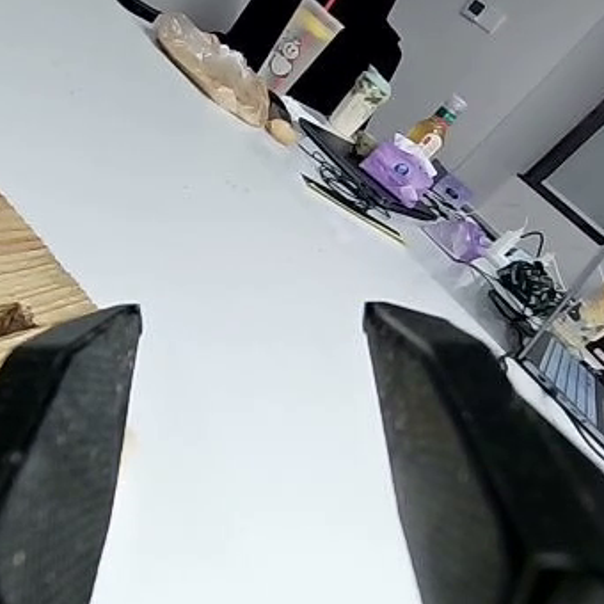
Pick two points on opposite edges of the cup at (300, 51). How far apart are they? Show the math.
Actual span ≈ 6.7 cm
Endpoints: (281, 34), (313, 62)
Apparent span = √((313 − 281)² + (62 − 34)²) = 43 px
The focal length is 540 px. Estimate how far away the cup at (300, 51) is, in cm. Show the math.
Distance from the camera = focal length × actual span ÷ apparent span = 540 × 6.7 ÷ 43 = 84.1 cm
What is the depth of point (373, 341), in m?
0.096
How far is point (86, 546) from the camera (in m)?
0.075
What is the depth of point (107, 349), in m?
0.085
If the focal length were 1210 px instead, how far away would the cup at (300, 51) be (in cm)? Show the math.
Distance from the camera = focal length × actual span ÷ apparent span = 1210 × 6.7 ÷ 43 = 188.5 cm
